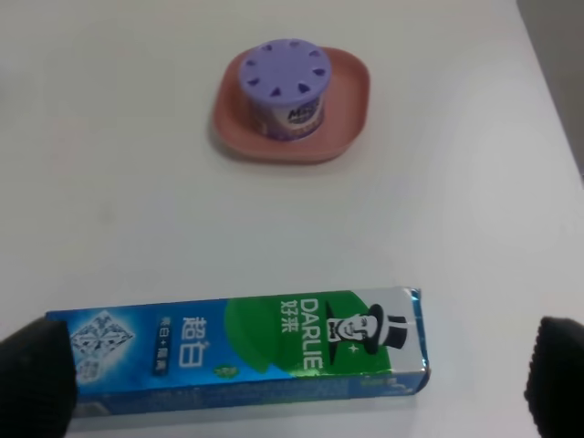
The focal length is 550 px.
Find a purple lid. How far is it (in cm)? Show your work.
Pixel: (283, 72)
Edges: (239, 73), (330, 73)
Apparent span = 330 - 239 = 91 px
Actual span ≈ 7.6 cm
Depth = focal length * actual span / apparent span = 550 * 7.6 / 91 = 45.9 cm
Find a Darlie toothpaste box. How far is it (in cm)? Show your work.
Pixel: (343, 344)
Edges: (235, 299), (242, 404)
Apparent span = sqrt((242 - 235)^2 + (404 - 299)^2) = 105 px
Actual span ≈ 6.6 cm
Depth = focal length * actual span / apparent span = 550 * 6.6 / 105 = 34.6 cm
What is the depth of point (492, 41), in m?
0.567
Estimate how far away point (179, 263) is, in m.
0.426
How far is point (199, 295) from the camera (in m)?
0.409
